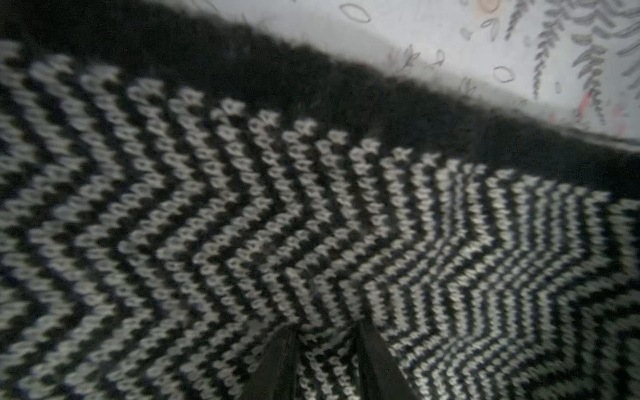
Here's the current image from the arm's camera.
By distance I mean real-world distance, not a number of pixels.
Q: Now find how far the spot at pixel (x=87, y=276) is from the spot at pixel (x=537, y=314). No need to be exact.
A: 19cm
Q: Need depth of the spot at pixel (x=166, y=218) from the camera. No need to be exact.
A: 8cm
Q: Can you tell me which is farther away, the spot at pixel (x=87, y=276) or the spot at pixel (x=399, y=337)?
A: the spot at pixel (x=399, y=337)
Q: I want to know how far the spot at pixel (x=421, y=84) is from the camera. No need to be exact.
A: 9cm
